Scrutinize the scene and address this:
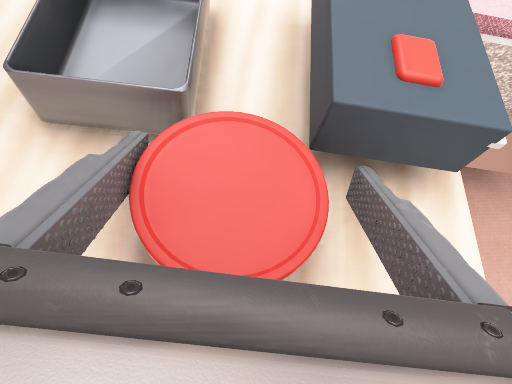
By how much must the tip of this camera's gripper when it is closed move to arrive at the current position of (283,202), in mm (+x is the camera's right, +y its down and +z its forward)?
(17, 21, -33)

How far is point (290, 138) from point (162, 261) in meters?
0.10

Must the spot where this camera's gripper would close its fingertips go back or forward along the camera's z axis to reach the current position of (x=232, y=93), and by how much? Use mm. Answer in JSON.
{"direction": "forward", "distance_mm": 66}

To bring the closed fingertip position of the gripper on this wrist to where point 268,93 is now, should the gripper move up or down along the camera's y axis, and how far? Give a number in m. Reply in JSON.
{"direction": "up", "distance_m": 0.068}

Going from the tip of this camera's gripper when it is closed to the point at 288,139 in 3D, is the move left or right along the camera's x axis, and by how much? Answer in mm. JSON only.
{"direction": "right", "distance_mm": 22}

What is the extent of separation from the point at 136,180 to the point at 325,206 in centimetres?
9.9

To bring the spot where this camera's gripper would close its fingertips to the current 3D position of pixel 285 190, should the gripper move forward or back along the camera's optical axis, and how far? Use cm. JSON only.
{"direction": "back", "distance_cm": 3.0}

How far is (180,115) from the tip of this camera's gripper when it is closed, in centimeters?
6.3

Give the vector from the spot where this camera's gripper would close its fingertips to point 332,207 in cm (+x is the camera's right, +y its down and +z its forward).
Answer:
(5.8, 2.7, 3.1)

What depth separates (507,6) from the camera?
2.348ft

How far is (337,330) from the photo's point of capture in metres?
0.07

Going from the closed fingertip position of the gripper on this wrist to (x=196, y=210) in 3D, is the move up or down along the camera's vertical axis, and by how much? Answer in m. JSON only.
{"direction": "down", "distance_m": 0.025}

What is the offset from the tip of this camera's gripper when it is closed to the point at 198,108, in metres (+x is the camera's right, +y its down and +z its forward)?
(-0.043, -0.051, 0.054)

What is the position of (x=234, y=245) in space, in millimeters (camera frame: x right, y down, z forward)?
(-10, 26, 160)

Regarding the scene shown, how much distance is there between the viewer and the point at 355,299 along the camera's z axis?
78 mm

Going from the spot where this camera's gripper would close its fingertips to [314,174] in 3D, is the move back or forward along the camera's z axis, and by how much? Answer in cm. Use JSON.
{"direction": "back", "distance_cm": 2.5}

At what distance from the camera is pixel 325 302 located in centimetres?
7.6

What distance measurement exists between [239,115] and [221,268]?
0.298ft

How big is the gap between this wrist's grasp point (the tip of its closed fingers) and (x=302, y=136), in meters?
0.07

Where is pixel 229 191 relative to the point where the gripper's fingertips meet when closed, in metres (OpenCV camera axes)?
(-0.011, 0.016, -0.035)
